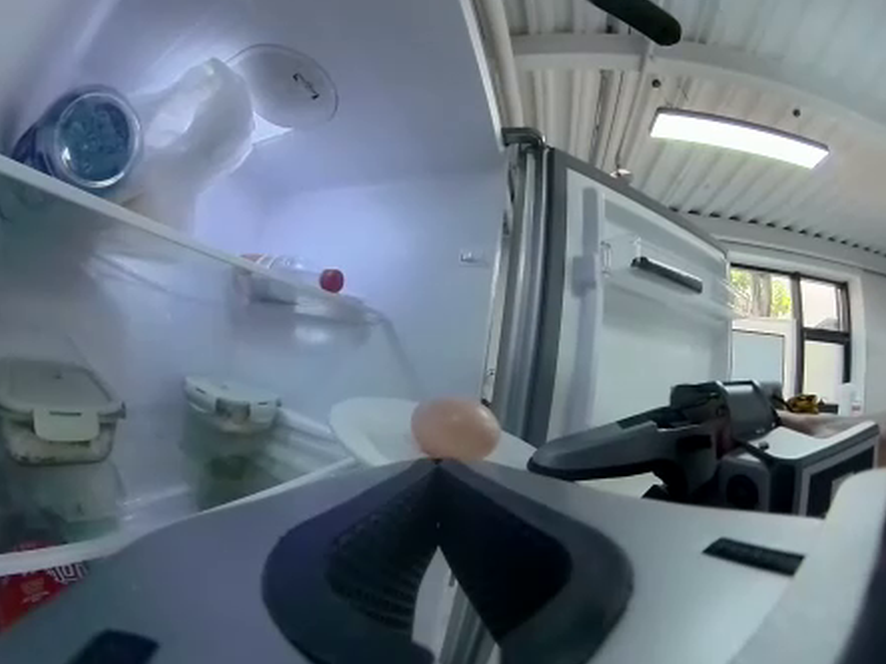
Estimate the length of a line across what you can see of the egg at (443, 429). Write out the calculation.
True size ≈ 5.4 cm
Opposite edges: (412, 429), (499, 429)
Size in the image = 499 - 412 = 87 px
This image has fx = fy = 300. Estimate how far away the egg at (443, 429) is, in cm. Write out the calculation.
Distance from the camera = focal length × true size / size in the image = 300 × 5.4 / 87 = 18.6 cm
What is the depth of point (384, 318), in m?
0.401
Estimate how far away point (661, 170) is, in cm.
215.7
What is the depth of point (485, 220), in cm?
38.4
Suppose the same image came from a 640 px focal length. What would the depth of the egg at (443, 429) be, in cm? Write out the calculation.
Distance from the camera = focal length × true size / size in the image = 640 × 5.4 / 87 = 39.7 cm
